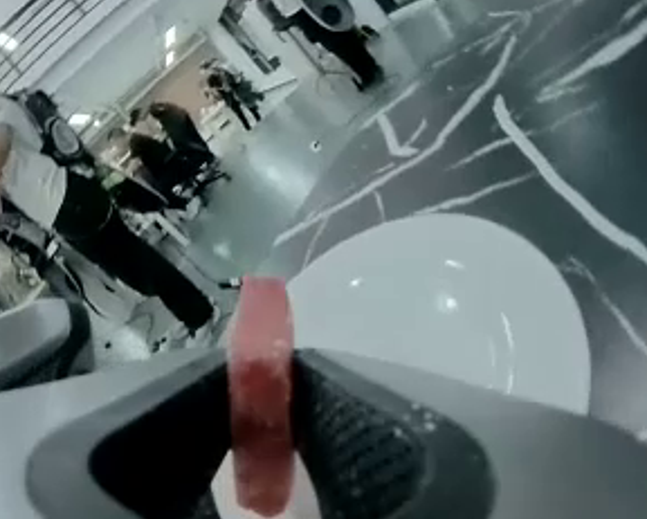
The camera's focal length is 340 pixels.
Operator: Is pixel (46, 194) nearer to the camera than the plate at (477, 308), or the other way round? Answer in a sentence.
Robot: Weighing the plate at (477, 308) against pixel (46, 194) for camera distance, the nearer is the plate at (477, 308).
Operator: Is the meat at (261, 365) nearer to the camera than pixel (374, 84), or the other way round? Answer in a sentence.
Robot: Weighing pixel (374, 84) against the meat at (261, 365) for camera distance, the nearer is the meat at (261, 365).
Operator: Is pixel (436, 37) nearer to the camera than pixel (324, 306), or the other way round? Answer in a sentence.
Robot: Weighing pixel (324, 306) against pixel (436, 37) for camera distance, the nearer is pixel (324, 306).
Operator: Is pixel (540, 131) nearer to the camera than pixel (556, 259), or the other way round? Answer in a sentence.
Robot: Weighing pixel (556, 259) against pixel (540, 131) for camera distance, the nearer is pixel (556, 259).
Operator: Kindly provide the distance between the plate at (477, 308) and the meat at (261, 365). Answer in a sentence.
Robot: The meat at (261, 365) lies at a distance from the plate at (477, 308) of about 0.078 meters.
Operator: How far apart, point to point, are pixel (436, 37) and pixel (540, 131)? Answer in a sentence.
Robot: Pixel (436, 37) and pixel (540, 131) are 2.991 meters apart.
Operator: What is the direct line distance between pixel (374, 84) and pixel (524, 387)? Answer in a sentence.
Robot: The estimated distance from pixel (524, 387) to pixel (374, 84) is 2.930 meters.
